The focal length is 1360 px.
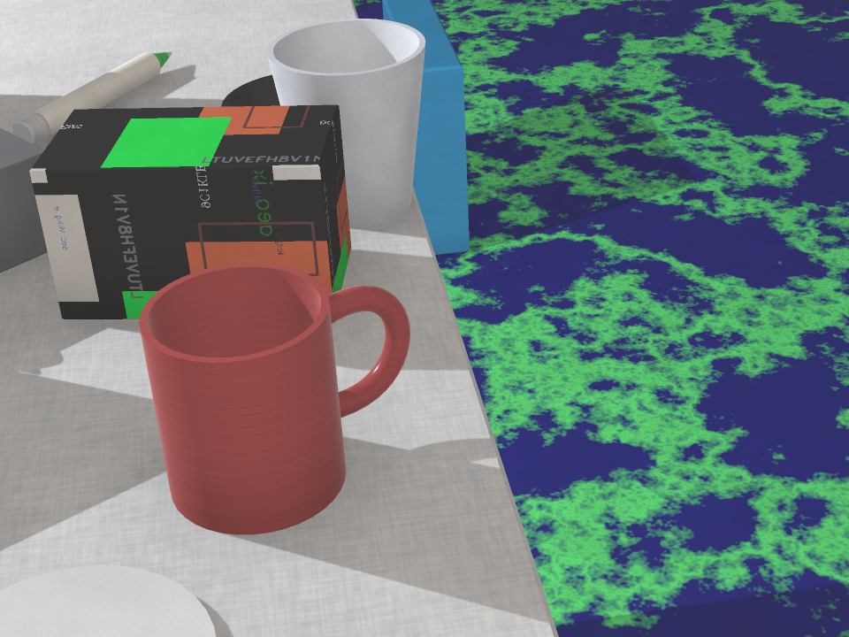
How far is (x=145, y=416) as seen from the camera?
56.0 centimetres

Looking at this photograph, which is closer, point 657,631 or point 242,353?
point 242,353

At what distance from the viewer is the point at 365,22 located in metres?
0.700

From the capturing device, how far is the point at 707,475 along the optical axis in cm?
164.8

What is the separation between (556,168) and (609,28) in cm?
70.9

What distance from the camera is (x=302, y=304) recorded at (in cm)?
50.7

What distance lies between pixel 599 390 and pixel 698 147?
78.8 cm

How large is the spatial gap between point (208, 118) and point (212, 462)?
0.681 feet

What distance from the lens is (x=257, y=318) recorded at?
1.707ft

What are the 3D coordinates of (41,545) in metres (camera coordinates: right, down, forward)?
(-0.140, 0.083, 0.494)

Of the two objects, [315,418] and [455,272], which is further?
[455,272]

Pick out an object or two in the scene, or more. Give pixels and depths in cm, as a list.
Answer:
- cup (361, 102): 64.7 cm
- marker (90, 95): 82.7 cm

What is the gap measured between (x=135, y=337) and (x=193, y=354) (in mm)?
104

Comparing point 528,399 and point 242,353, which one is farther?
point 528,399

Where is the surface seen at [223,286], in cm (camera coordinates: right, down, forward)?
(-7.6, -1.2, 51.2)

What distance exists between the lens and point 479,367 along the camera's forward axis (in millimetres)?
1870

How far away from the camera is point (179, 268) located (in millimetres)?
609

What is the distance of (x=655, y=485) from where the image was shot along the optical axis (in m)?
1.637
